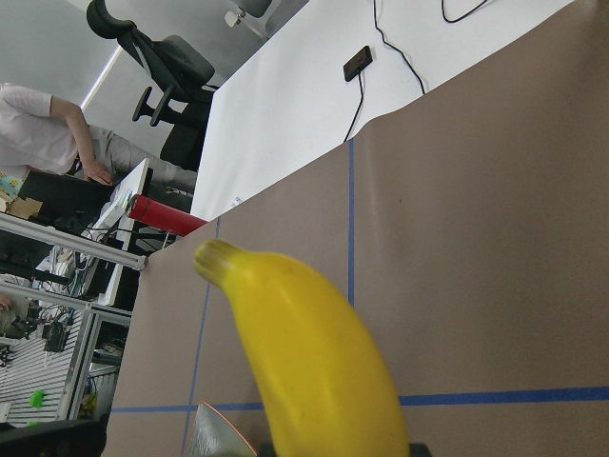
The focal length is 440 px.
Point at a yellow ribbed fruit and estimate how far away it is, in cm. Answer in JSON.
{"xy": [326, 387], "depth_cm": 12.1}
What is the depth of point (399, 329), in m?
0.517
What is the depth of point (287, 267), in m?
0.150
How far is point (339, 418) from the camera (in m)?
0.117
